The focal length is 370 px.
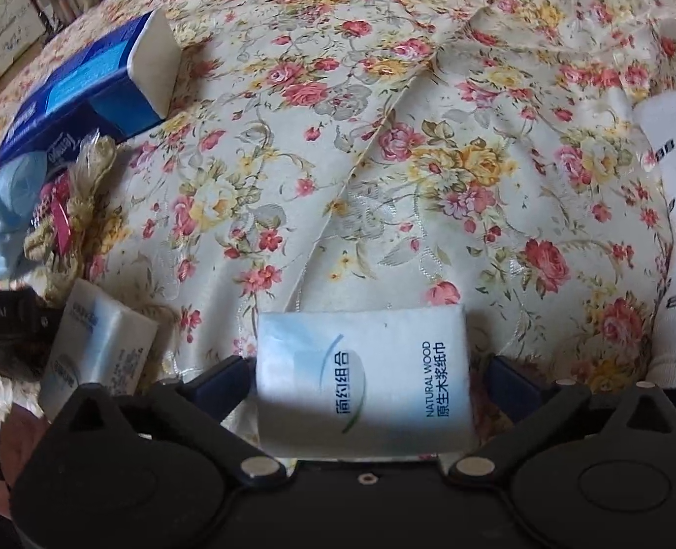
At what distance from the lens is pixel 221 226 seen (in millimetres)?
167

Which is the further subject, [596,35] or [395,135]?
[596,35]

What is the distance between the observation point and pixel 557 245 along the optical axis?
5.74 inches

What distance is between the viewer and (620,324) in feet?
0.434

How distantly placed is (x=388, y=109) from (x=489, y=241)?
0.287 feet

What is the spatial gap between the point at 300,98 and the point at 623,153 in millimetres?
192

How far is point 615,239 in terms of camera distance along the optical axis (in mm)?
147

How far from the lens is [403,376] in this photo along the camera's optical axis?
0.347 feet

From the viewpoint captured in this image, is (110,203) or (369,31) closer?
(110,203)

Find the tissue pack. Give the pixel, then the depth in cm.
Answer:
(365,381), 10.7 cm

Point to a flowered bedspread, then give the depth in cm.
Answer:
(409,144), 17.0 cm

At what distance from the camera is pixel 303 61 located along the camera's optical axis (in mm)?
209

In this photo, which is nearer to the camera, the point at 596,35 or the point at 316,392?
the point at 316,392

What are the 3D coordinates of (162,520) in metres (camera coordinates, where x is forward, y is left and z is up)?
(0.040, 0.027, -0.036)

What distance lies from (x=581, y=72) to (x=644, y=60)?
7.9 cm

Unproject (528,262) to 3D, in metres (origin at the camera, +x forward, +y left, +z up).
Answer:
(0.144, -0.082, 0.005)

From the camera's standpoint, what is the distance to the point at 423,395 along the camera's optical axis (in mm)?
103

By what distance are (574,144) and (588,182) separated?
0.077ft

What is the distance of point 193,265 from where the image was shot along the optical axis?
0.162 meters
